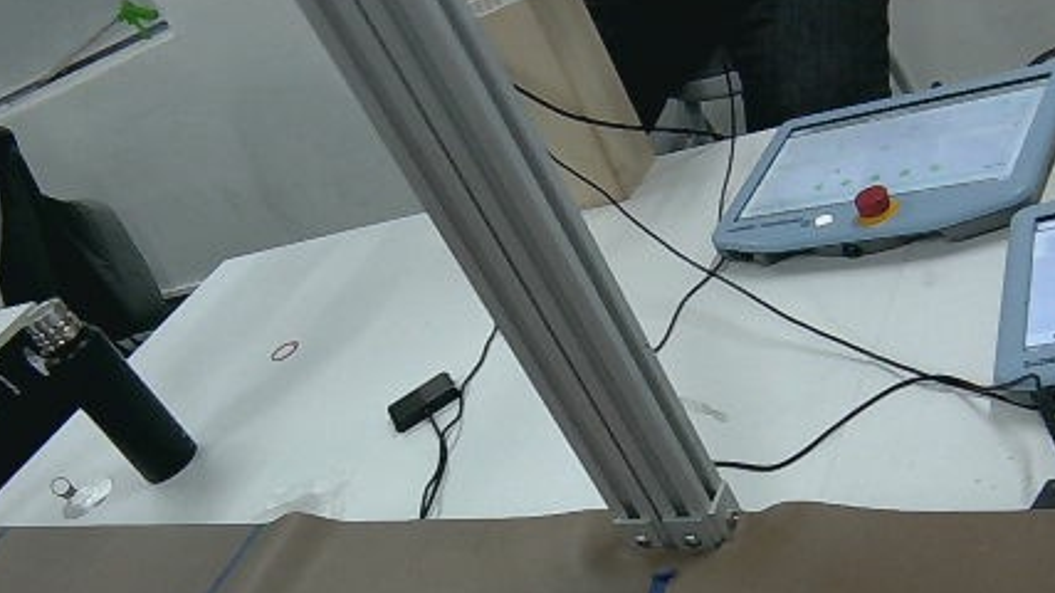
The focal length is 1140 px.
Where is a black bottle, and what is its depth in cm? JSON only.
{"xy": [82, 359], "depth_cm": 122.2}
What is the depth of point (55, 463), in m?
1.497
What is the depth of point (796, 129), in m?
1.169
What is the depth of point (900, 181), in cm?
99.9
